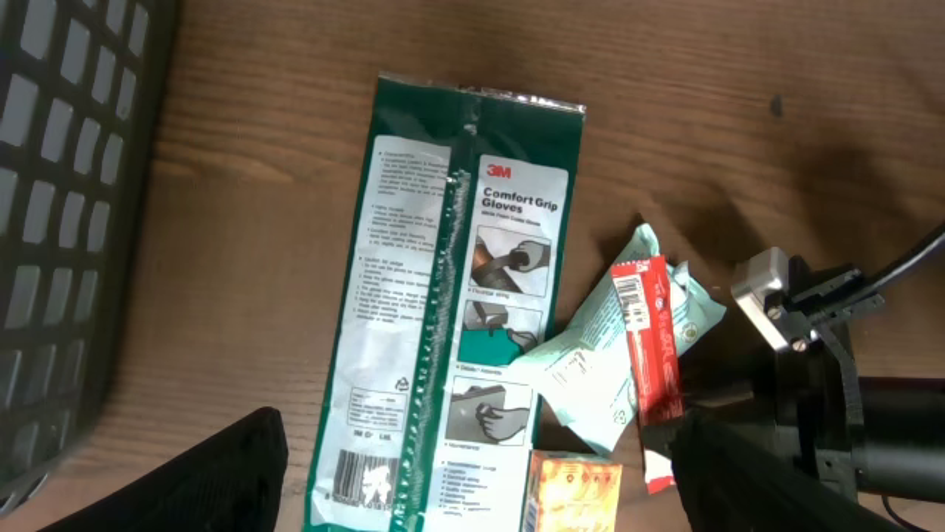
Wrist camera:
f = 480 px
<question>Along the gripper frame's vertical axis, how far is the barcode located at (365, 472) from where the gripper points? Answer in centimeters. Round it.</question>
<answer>Down: 16 cm</answer>
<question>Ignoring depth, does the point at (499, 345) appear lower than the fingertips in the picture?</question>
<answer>No</answer>
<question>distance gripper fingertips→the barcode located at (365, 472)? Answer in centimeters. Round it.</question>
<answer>Roughly 21 cm</answer>
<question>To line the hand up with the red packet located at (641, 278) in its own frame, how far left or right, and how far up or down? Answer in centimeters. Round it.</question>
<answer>Right: 10 cm, down: 6 cm</answer>
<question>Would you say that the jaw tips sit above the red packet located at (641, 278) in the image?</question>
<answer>No</answer>
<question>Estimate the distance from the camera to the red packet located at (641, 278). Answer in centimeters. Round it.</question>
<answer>Roughly 29 cm</answer>
